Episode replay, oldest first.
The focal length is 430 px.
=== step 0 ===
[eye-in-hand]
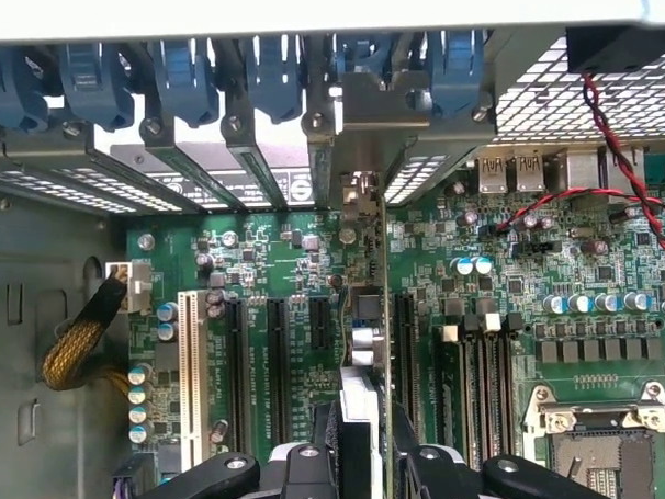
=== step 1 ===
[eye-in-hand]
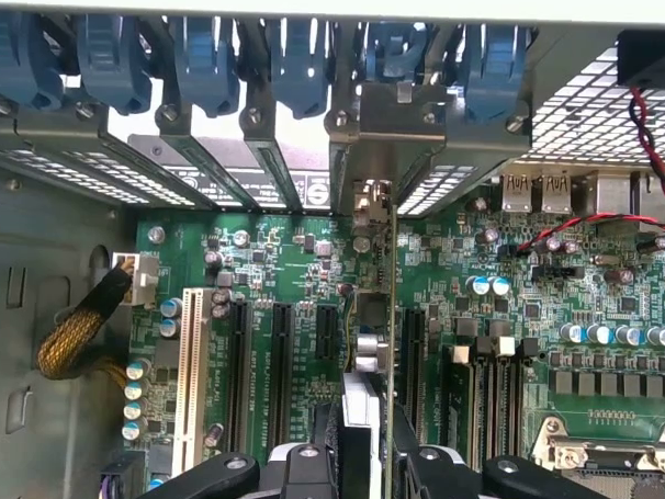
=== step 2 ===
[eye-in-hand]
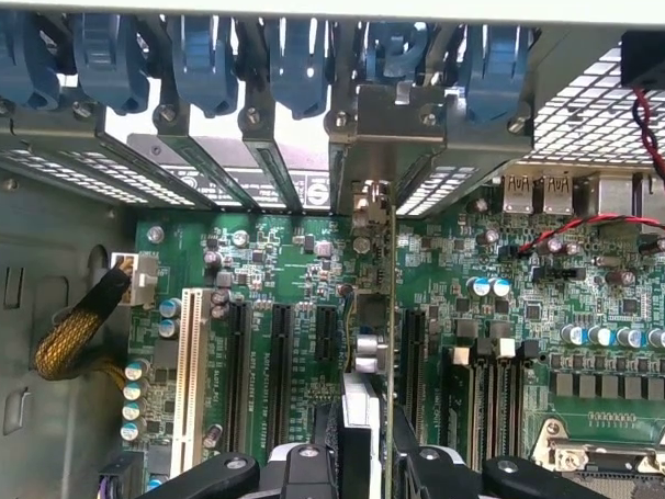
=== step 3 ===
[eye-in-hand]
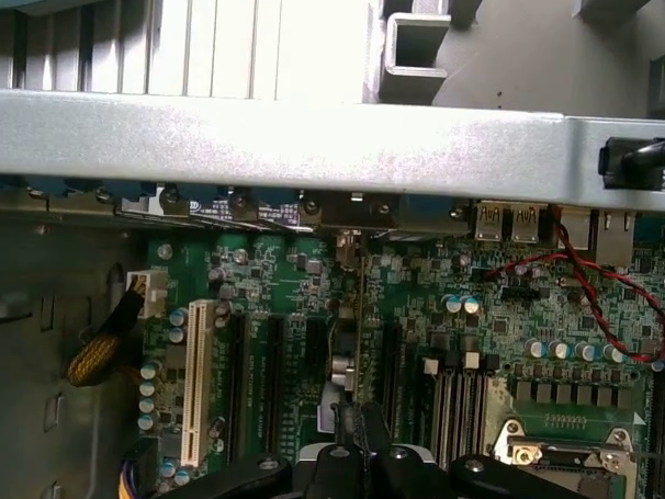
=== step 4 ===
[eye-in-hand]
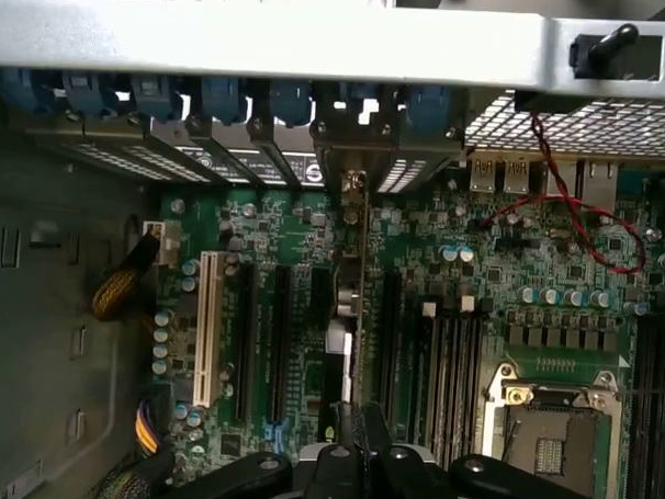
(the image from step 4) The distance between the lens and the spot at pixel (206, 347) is 24cm.
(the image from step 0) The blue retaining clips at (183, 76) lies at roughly 9cm from the camera.
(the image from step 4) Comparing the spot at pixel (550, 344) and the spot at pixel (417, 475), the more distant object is the spot at pixel (550, 344).
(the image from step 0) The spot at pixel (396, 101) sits 10cm from the camera.
